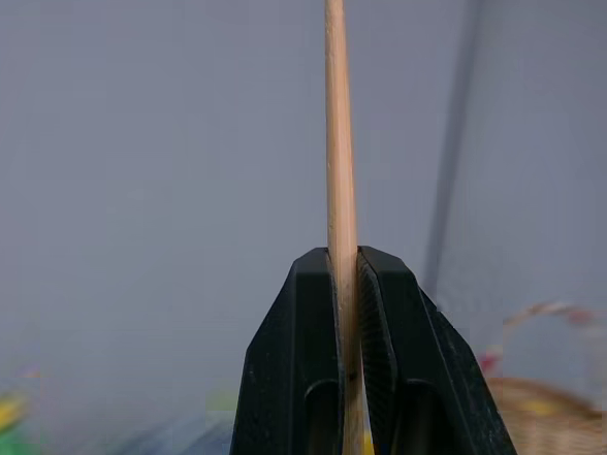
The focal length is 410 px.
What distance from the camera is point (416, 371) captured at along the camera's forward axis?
61mm

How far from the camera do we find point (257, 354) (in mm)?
65

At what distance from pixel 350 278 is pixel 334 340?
2.8 cm

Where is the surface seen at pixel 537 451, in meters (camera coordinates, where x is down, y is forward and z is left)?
(0.312, 0.558, -0.325)

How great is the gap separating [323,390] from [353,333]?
0.094ft

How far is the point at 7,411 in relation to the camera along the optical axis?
340mm

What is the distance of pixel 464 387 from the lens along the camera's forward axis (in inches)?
2.39

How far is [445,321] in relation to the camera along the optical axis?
0.231 feet

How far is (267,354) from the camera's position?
0.209 feet

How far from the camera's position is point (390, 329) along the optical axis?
66mm

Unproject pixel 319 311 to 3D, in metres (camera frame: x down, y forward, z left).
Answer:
(0.014, 0.068, -0.003)

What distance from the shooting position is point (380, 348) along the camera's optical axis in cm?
6.8

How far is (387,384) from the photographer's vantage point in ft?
0.21

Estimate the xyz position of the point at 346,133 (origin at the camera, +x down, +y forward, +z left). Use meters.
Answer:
(-0.024, 0.103, -0.011)
